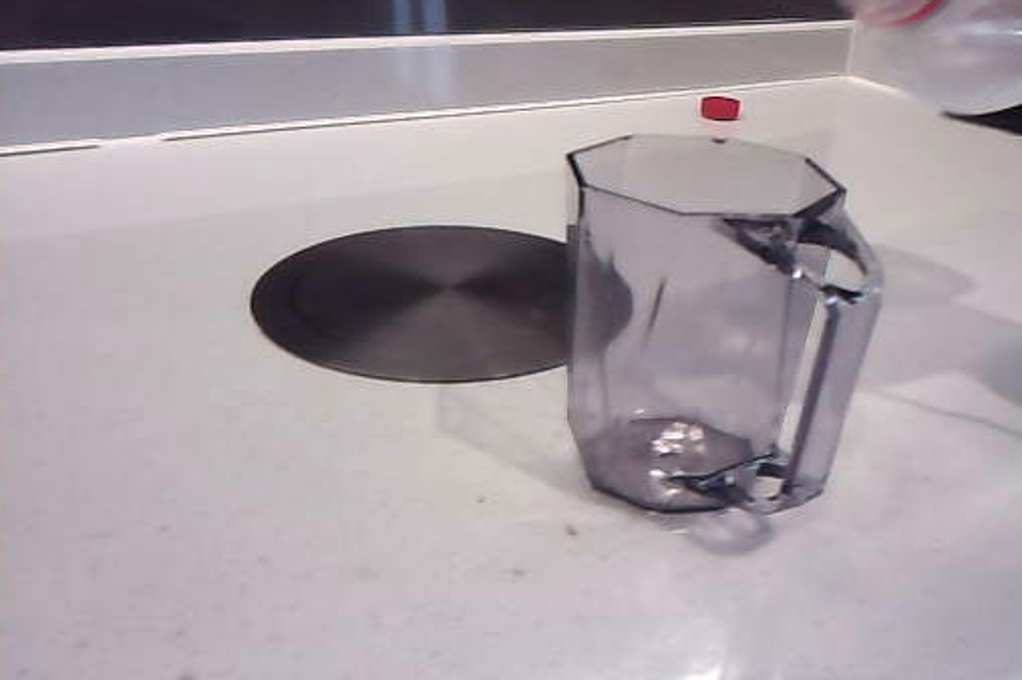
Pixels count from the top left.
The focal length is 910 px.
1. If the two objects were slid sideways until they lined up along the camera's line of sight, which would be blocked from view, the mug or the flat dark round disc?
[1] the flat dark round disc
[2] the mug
1
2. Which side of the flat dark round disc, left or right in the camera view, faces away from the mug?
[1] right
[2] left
2
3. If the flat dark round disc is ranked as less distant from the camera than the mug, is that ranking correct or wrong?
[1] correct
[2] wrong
2
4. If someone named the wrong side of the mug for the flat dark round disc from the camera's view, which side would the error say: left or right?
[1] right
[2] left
1
